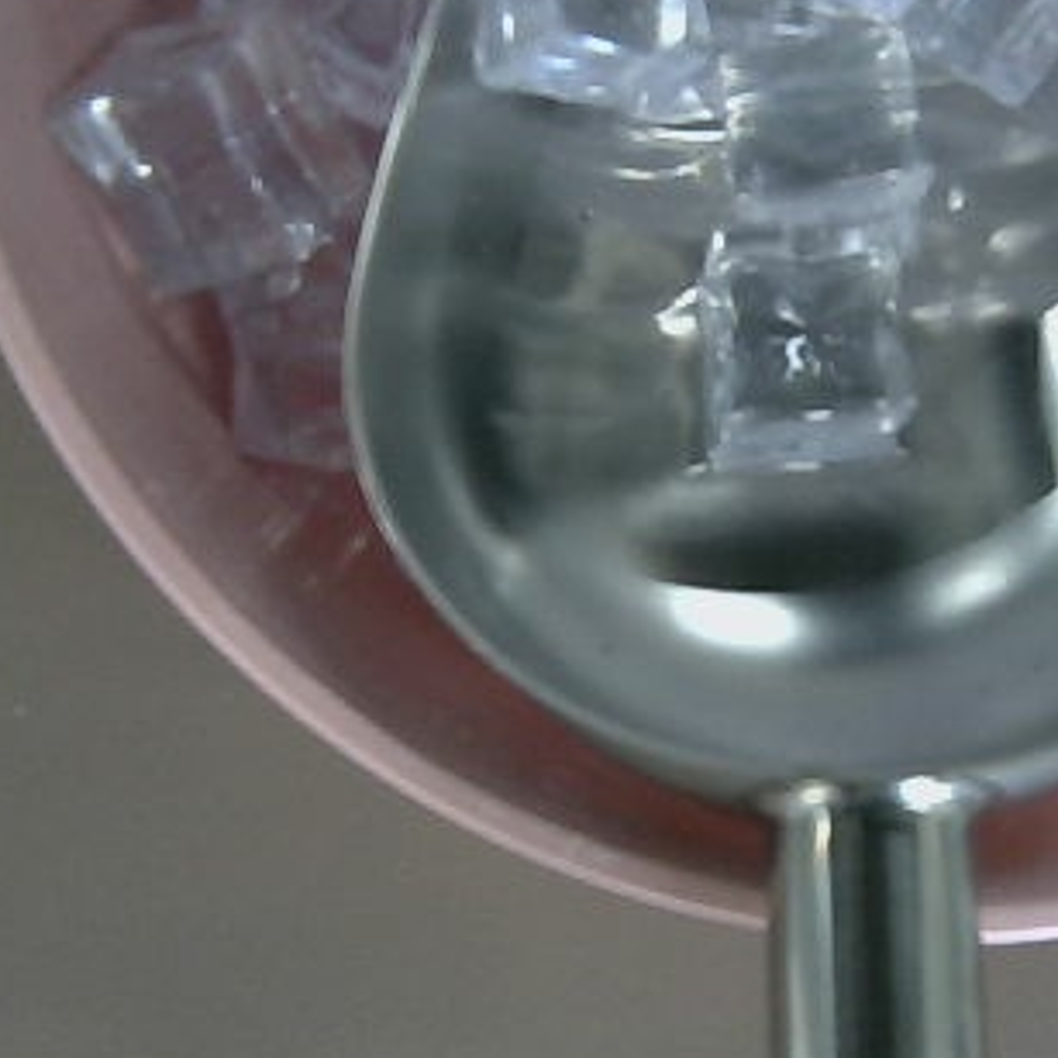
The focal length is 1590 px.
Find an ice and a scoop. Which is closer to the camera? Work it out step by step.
Ice: pixel (205, 132), depth ≈ 18.2 cm
Scoop: pixel (863, 653), depth ≈ 16.0 cm
Depths: 16.0 < 18.2
Answer: scoop
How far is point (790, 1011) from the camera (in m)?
0.133
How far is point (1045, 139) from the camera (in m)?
0.182
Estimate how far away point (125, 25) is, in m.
0.185
